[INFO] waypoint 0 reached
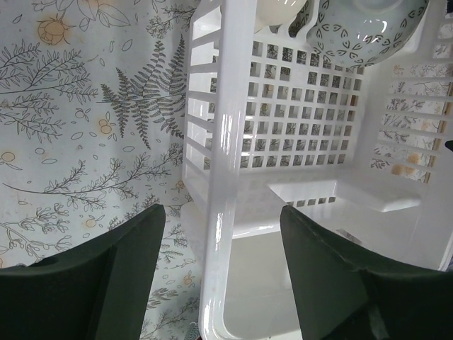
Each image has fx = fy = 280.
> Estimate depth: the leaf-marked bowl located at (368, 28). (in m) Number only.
0.243
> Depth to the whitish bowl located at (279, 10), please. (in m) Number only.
0.207
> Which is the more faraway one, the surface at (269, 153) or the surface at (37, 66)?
surface at (269, 153)
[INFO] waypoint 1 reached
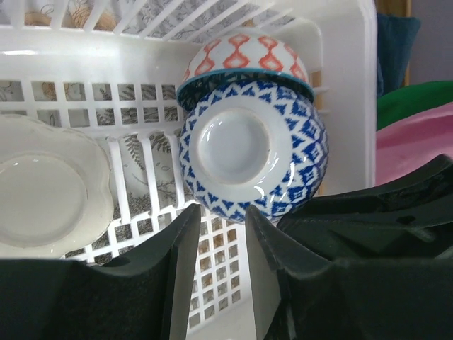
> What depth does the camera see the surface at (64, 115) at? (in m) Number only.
0.197
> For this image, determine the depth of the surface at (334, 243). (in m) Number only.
0.155
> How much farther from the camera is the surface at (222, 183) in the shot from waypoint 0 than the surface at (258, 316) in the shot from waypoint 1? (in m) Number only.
0.056
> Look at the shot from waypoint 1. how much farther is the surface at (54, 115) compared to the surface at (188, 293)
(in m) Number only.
0.083
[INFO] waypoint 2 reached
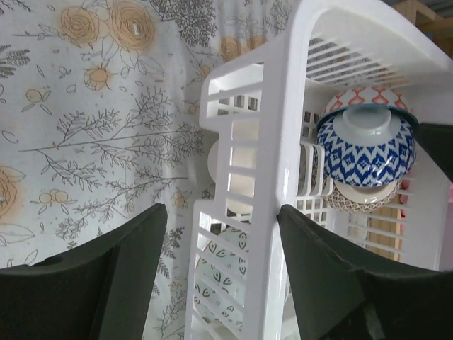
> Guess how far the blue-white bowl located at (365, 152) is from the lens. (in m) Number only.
0.303
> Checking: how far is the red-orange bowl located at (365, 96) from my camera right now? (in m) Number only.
0.307
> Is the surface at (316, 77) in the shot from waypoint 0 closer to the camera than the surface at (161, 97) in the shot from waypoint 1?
no
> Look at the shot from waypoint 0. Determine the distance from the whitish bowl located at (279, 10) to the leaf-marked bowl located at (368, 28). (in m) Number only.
0.094
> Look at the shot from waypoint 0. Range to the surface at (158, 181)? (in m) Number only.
0.287
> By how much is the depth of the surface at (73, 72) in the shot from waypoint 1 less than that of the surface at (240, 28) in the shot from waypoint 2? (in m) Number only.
0.109
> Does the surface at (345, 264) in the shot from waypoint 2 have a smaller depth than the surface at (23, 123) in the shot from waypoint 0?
yes
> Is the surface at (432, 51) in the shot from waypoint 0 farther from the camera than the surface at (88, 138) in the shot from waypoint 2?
yes
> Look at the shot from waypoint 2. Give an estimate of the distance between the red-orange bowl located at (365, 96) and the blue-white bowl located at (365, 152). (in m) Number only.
0.064
